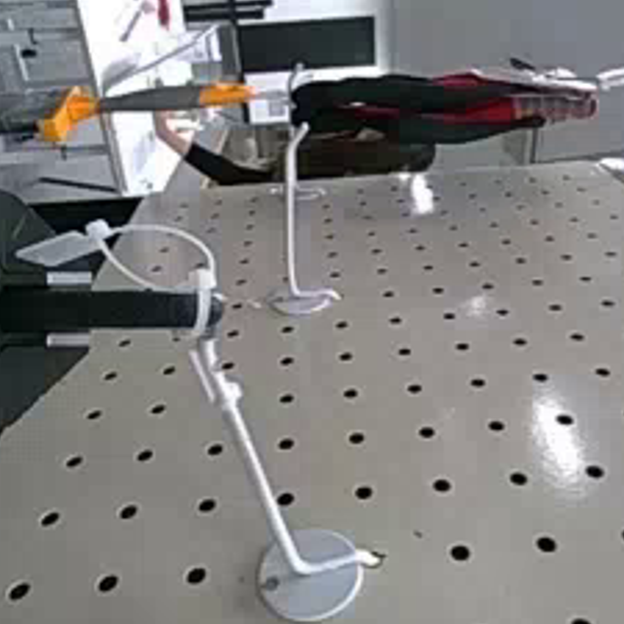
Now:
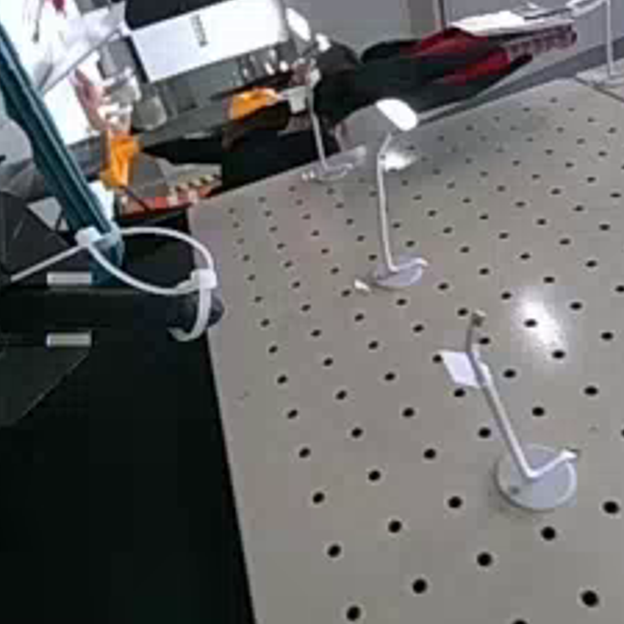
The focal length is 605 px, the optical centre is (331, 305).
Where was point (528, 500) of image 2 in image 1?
[283, 601]
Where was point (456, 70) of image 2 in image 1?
[448, 110]
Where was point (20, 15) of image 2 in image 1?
[114, 16]
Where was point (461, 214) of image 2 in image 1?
[406, 260]
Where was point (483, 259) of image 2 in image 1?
[402, 308]
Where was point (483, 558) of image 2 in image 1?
out of view
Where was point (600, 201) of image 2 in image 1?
[564, 281]
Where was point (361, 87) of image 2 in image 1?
[340, 103]
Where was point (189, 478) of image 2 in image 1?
hidden
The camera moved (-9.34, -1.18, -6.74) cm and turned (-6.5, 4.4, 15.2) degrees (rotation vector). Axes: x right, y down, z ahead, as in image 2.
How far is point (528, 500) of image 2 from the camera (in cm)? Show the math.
Match in image 1: (283, 601)
Lens distortion: small
Corrected for the turn = (283, 601) rotated by (6.5, -4.4, -15.2) degrees = (307, 530)
Shift in x = 307 - 528 = -221 px
Pixels from centre = 307 - 331 = -24 px
Depth = (focal length * move right - pixels from centre * move ahead) / shift = (605 * (-9.34) - (-24) * (-6.74)) / (-221) = (-5650.7 - 161.76) / (-221) = -5812.46 / (-221) = 26.3 cm
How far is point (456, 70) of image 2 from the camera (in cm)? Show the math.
Match in image 1: (448, 110)
Lens distortion: small
Corrected for the turn = (448, 110) rotated by (6.5, -4.4, -15.2) degrees = (339, 15)
Shift in x = 339 - 456 = -117 px
Pixels from centre = 339 - 331 = 8 px
Depth = (focal length * move right - pixels from centre * move ahead) / shift = (605 * (-9.34) - 8 * (-6.74)) / (-117) = (-5650.7 - (-53.92)) / (-117) = -5596.78 / (-117) = 47.8 cm
